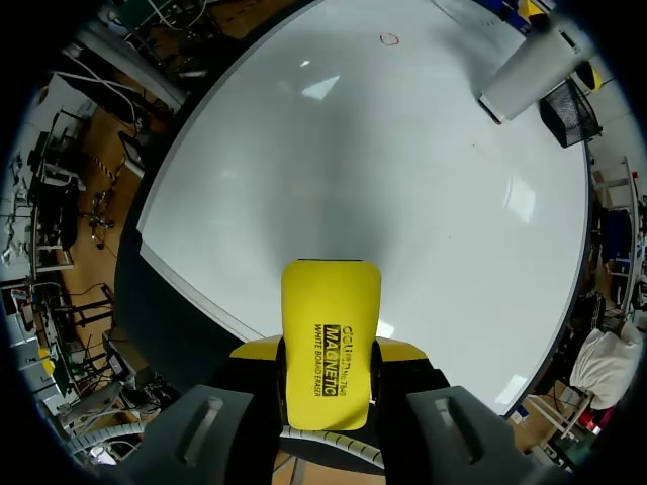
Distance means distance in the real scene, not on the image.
### Estimate the distance that separates pixel [267, 170] and pixel [259, 199].
Roughly 2.7 cm

### How much distance lies between pixel [424, 175] and pixel [157, 254], point to point?
Roughly 28.8 cm

### What's the depth of pixel [157, 254] in this frame?
Roughly 18.5 cm

### If I drew a straight line from pixel [242, 226] to pixel [301, 328], how long would it be?
Roughly 12.0 cm

### Please determine whether pixel [424, 175] is closer to the camera than pixel [301, 328]. Answer yes or no.
No

### Need depth of pixel [242, 226] from the camera.
Roughly 17.8 cm

